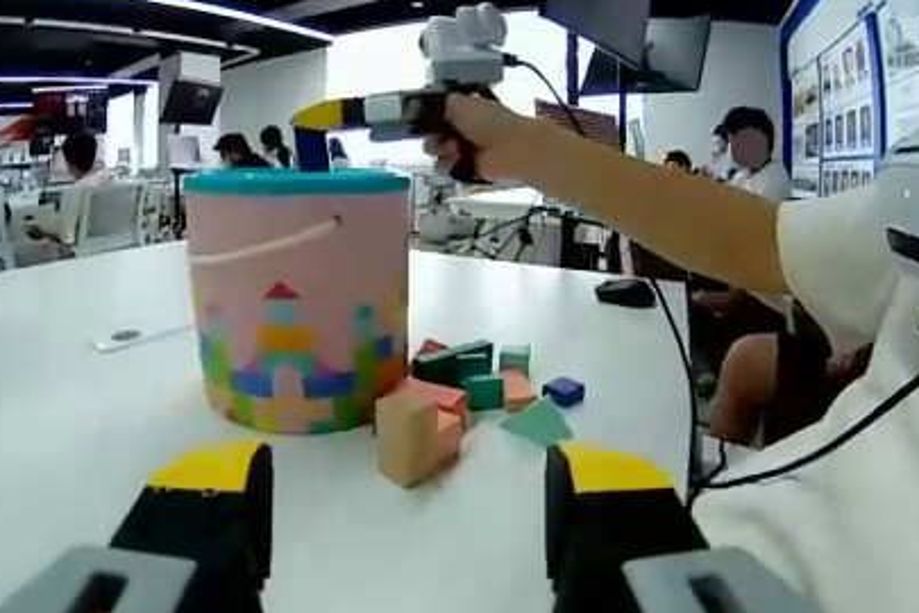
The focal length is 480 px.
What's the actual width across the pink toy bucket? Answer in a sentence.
My estimate is 17.2 cm.
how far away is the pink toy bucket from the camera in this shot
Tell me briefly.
Close to 32.9 cm.
